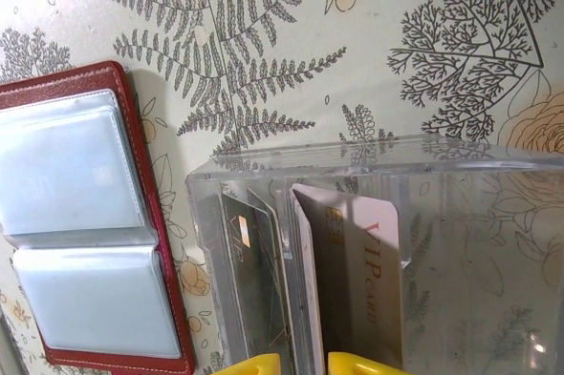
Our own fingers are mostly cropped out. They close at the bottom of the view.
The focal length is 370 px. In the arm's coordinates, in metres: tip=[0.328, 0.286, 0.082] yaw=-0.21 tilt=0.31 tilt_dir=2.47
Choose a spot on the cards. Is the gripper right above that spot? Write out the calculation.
Cards: at (359, 277)
Going straight down, the gripper lands at: (316, 342)
Offset right in the picture ≈ 0.012 m
Offset up in the picture ≈ 0.021 m
Picture right, in the arm's axes = (cos(yaw), sin(yaw)) = (cos(-0.21), sin(-0.21)) = (0.978, -0.208)
Picture up, in the arm's axes = (-sin(yaw), cos(yaw)) = (0.208, 0.978)
Move = offset right × picture right + offset up × picture up = 0.012 × (0.978, -0.208) + 0.021 × (0.208, 0.978) = (0.016, 0.018) m
Target = tip + move = (0.328, 0.286) + (0.016, 0.018) = (0.344, 0.304) m
Length of the move = √(0.016² + 0.018²) = 0.024 m
Lined up (within 0.02 m)? 0.024 ≥ 0.02, so no
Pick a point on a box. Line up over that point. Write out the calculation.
Box: at (488, 287)
Going straight down, the gripper lands at: (316, 342)
Offset right in the picture ≈ 0.055 m
Offset up in the picture ≈ -0.003 m
Picture right, in the arm's axes = (cos(yaw), sin(yaw)) = (cos(-0.21), sin(-0.21)) = (0.978, -0.208)
Picture up, in the arm's axes = (-sin(yaw), cos(yaw)) = (0.208, 0.978)
Move = offset right × picture right + offset up × picture up = 0.055 × (0.978, -0.208) + (-0.003) × (0.208, 0.978) = (0.053, -0.014) m
Target = tip + move = (0.328, 0.286) + (0.053, -0.014) = (0.381, 0.272) m
Length of the move = √(0.053² + (-0.014)²) = 0.055 m
Already lined up (within 0.02 m)? 0.055 ≥ 0.02, so no
